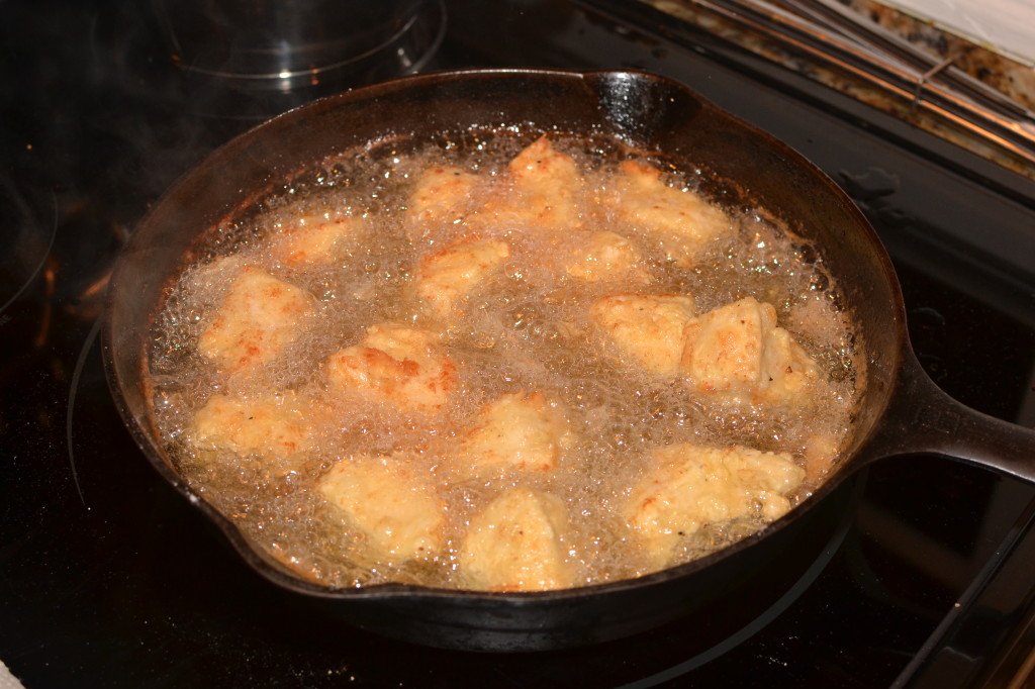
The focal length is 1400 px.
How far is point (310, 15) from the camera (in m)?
0.64
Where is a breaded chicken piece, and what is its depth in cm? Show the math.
Pixel: (706, 491)
Edge pixels: (623, 514), (800, 467)
Apparent size = √((800 - 623)² + (514 - 467)²) = 183 px
Actual size ≈ 6.0 cm
Depth = focal length × actual size / apparent size = 1400 × 6.0 / 183 = 45.9 cm
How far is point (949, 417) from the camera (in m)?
0.44
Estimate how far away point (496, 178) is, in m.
0.58
